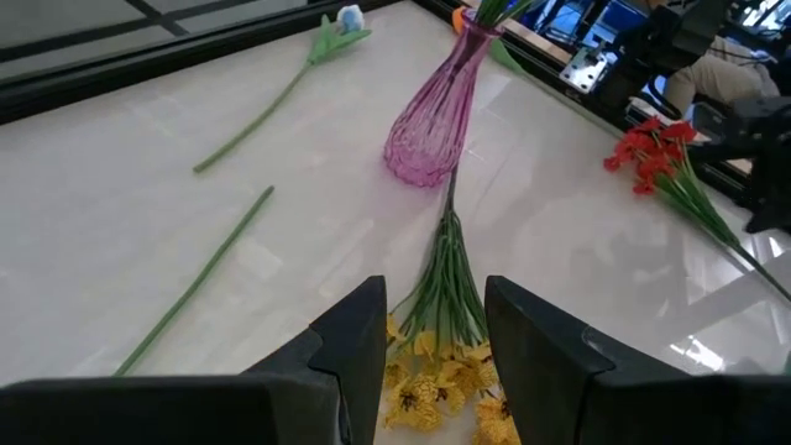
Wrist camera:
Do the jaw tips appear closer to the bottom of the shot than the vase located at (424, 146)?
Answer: Yes.
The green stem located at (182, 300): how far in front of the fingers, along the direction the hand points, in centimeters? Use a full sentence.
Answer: Along where the gripper points, the separation between its tips and the green stem located at (182, 300) is 11.0 cm.
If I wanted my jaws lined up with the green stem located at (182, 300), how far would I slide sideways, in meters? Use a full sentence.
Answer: The left/right displacement of the green stem located at (182, 300) relative to the tool tip is 0.139 m left.
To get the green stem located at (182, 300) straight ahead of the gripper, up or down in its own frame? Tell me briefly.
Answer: Shift down.
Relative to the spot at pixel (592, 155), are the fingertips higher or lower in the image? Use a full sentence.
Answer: In the image, the fingertips appear lower than the spot at pixel (592, 155).
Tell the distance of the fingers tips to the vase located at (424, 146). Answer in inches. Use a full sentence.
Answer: Right now, the vase located at (424, 146) is 9.3 in from the gripper tips.
